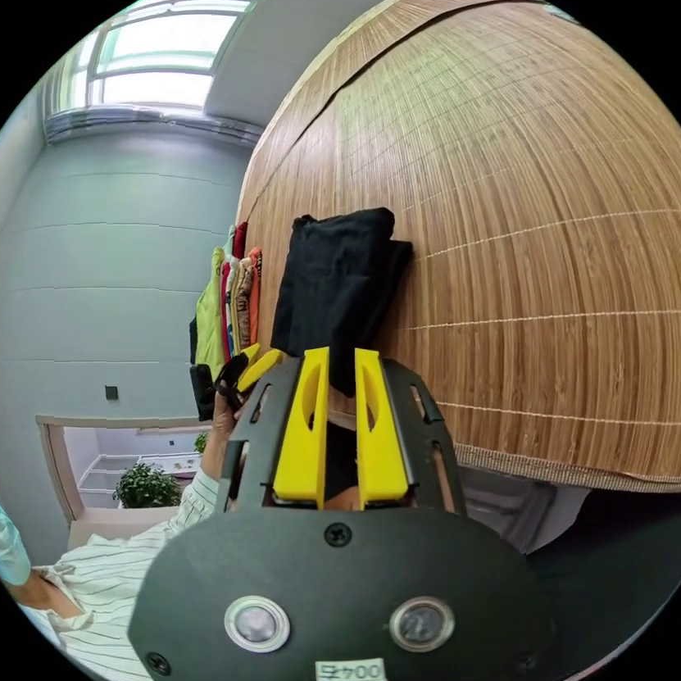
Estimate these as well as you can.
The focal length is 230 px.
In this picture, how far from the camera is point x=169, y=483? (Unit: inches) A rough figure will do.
Roughly 75 inches.
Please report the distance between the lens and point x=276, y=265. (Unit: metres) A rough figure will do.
I'd say 0.58 metres.
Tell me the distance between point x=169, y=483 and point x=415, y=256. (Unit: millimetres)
I get 3222 millimetres.
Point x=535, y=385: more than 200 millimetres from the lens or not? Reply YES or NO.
NO.
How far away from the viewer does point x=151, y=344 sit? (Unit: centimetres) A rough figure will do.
I'd say 145 centimetres.
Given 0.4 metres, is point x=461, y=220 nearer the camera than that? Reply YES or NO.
YES.
